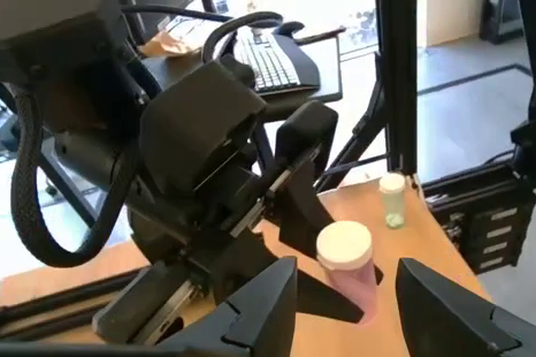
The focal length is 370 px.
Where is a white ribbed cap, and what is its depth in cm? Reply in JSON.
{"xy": [343, 240], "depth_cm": 18.1}
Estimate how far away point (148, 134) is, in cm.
16.2
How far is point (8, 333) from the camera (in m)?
0.591
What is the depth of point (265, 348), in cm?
6.6
